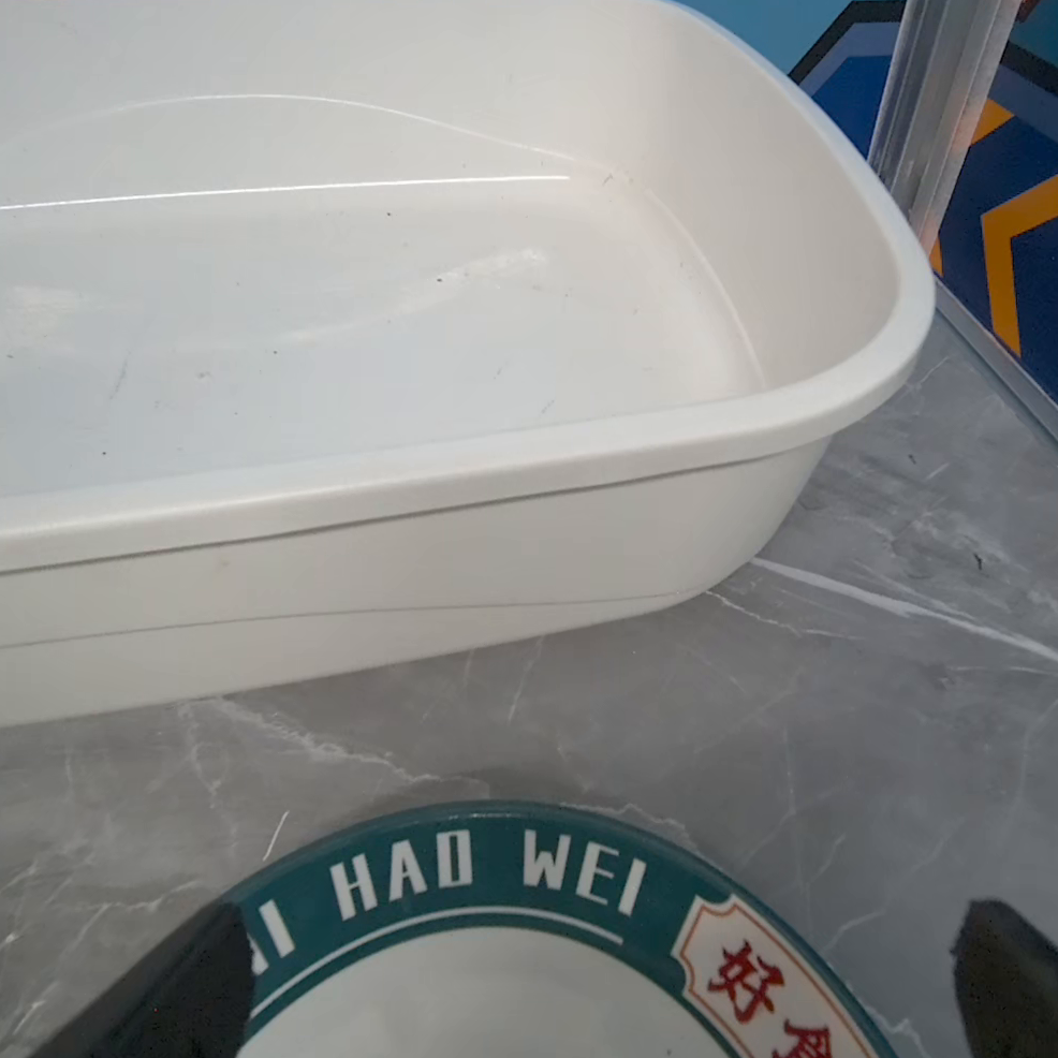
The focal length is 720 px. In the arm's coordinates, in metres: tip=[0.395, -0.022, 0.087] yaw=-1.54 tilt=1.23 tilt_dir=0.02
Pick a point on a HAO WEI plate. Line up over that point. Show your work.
HAO WEI plate: at (534, 1009)
Where the gripper would land: (587, 1055)
Error right in the image ≈ -0.012 m
Error up in the image ≈ 0.007 m
Image right, in the arm's axes = (cos(yaw), sin(yaw)) = (cos(-1.54), sin(-1.54)) = (0.031, -1.000)
Image up, in the arm's axes = (-sin(yaw), cos(yaw)) = (1.000, 0.031)
Move = error right × image right + error up × image up = -0.012 × (0.031, -1.000) + 0.007 × (1.000, 0.031) = (0.007, 0.012) m
Target = tip + move = (0.395, -0.022) + (0.007, 0.012) = (0.402, -0.010) m
Length of the move = √(0.007² + 0.012²) = 0.014 m
Lined up already (within 0.02 m)? 0.014 < 0.02, so yes
